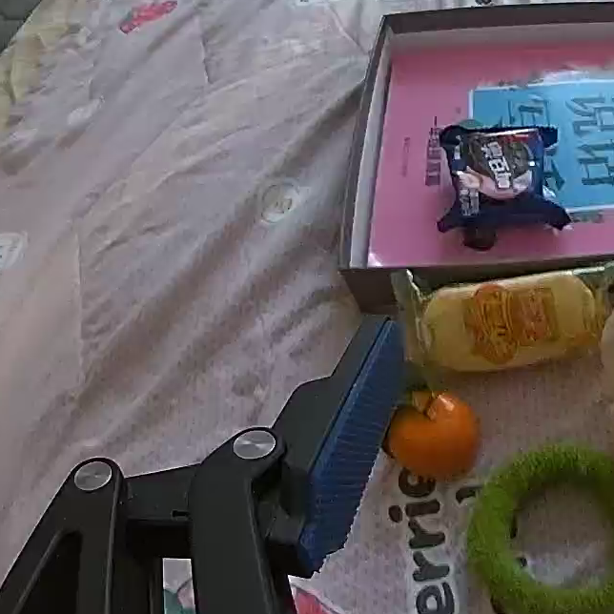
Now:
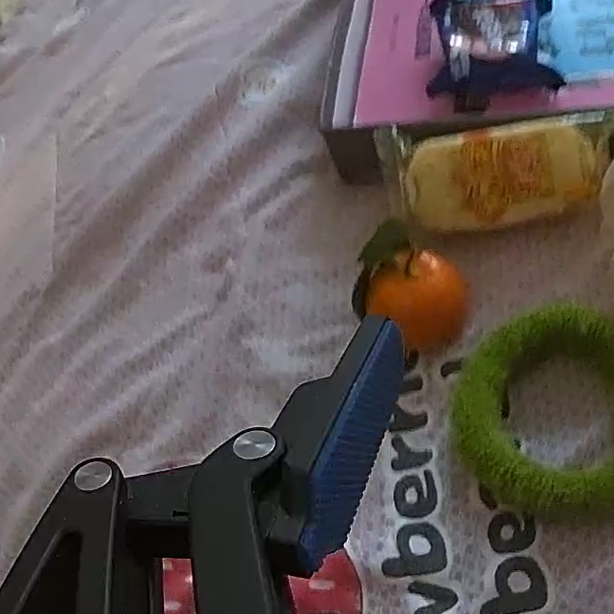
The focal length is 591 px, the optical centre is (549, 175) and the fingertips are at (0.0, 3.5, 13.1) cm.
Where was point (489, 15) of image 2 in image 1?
[497, 149]
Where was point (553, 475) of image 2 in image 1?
[555, 588]
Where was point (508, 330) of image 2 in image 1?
[516, 465]
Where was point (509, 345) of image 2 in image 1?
[517, 479]
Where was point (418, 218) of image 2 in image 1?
[433, 361]
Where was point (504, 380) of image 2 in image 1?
[513, 510]
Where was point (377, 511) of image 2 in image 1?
out of view
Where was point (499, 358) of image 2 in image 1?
[508, 490]
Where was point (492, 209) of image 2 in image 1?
[501, 353]
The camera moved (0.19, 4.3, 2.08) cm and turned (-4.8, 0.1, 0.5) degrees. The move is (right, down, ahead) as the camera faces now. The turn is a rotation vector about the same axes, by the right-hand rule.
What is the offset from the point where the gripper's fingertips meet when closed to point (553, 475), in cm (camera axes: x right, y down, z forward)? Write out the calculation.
Match in image 1: (555, 588)
Lens distortion: too large to triangulate
Estimated depth ≈ 16.3 cm
Right of the camera ≈ 0.1 cm
Down from the camera ≈ 9.1 cm
Offset = (right, down, depth) − fingertips = (0.1, 9.1, 16.3) − (0.0, 3.5, 13.1) = (0.1, 5.6, 3.2) cm
If I closed now, would that point be between the fingertips? no
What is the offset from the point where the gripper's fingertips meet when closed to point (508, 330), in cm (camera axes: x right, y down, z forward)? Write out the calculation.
Match in image 1: (516, 465)
Lens distortion: too large to triangulate
Estimated depth ≈ 20.0 cm
Right of the camera ≈ -1.4 cm
Down from the camera ≈ 5.4 cm
Offset = (right, down, depth) − fingertips = (-1.4, 5.4, 20.0) − (0.0, 3.5, 13.1) = (-1.4, 1.9, 6.9) cm
If I closed now, would that point be between the fingertips? no
